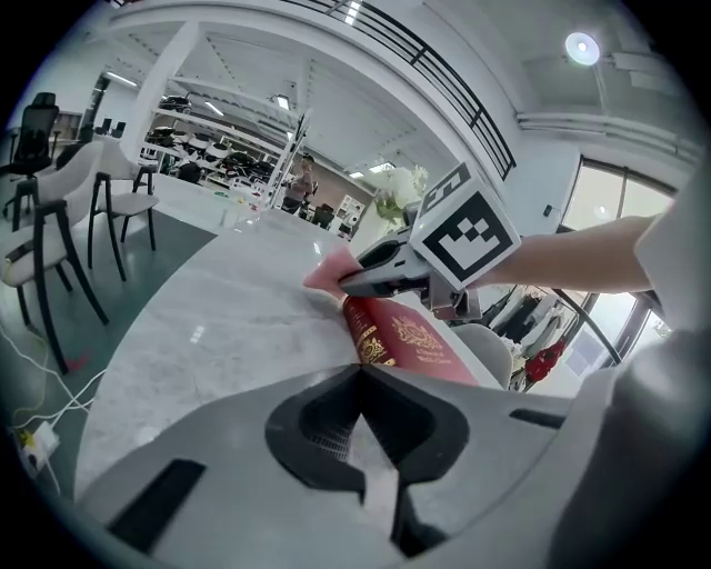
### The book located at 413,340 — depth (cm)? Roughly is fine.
21 centimetres, roughly.

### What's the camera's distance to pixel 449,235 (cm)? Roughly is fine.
Roughly 11 centimetres.

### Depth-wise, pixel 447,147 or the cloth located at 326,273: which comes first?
The cloth located at 326,273.

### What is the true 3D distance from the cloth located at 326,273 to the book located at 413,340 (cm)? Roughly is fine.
About 15 centimetres, straight-line.

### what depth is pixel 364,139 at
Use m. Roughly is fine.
It's roughly 3.09 metres from the lens.

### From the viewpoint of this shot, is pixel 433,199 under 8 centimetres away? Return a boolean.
False

